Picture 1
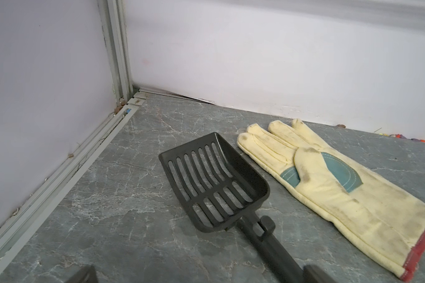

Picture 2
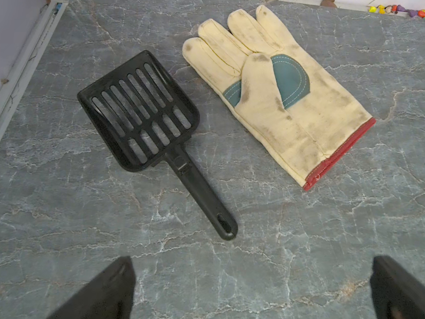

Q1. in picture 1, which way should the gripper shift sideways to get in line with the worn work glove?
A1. right

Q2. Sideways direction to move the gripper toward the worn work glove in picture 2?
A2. right

